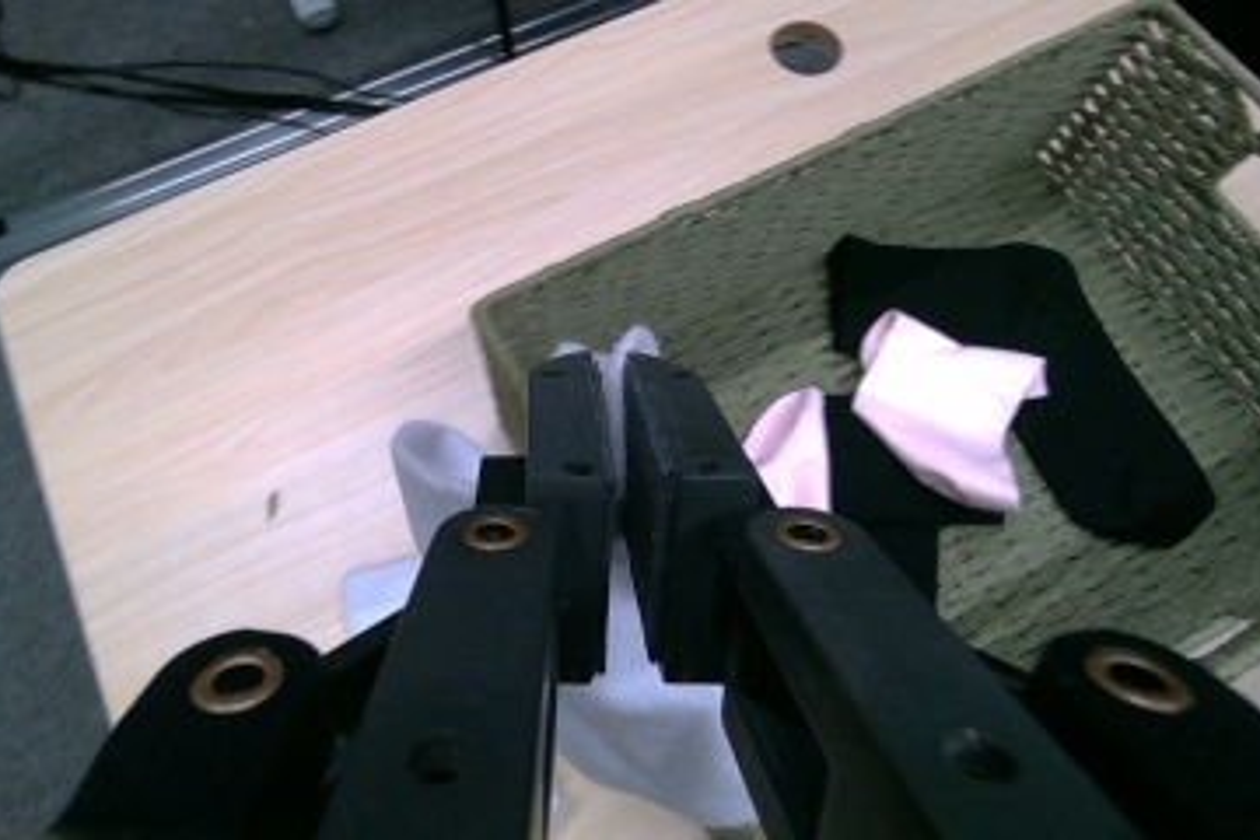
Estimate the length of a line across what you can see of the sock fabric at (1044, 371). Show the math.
True size ≈ 22.7 cm
Opposite edges: (862, 239), (1213, 494)
Size in pixels = √((1213 − 862)² + (494 − 239)²) = 434 px
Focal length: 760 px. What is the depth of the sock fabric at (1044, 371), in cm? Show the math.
Depth = focal length × true size ÷ size in pixels = 760 × 22.7 ÷ 434 = 39.8 cm
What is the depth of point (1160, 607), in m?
0.38
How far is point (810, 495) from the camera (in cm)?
38.0
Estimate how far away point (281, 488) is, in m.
0.42
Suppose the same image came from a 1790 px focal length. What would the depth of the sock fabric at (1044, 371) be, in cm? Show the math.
Depth = focal length × true size ÷ size in pixels = 1790 × 22.7 ÷ 434 = 93.6 cm
